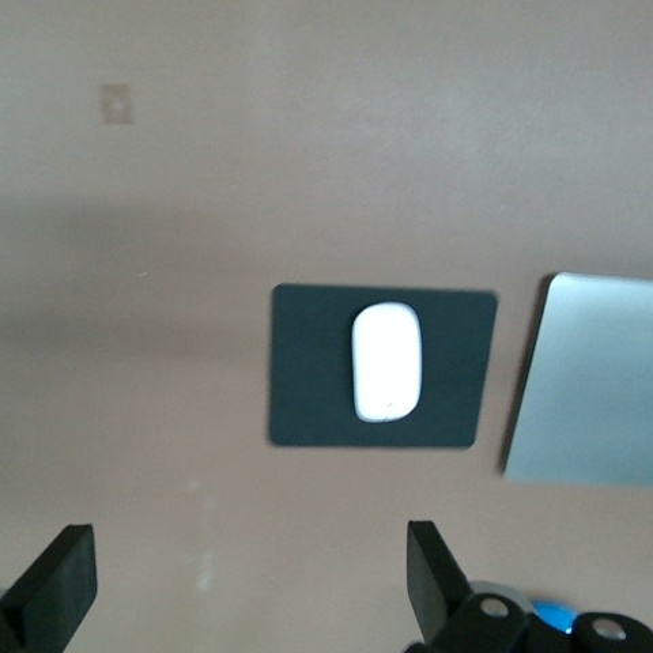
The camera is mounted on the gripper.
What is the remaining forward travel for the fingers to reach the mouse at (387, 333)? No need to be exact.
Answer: 12 in
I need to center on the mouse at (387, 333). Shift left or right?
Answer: right
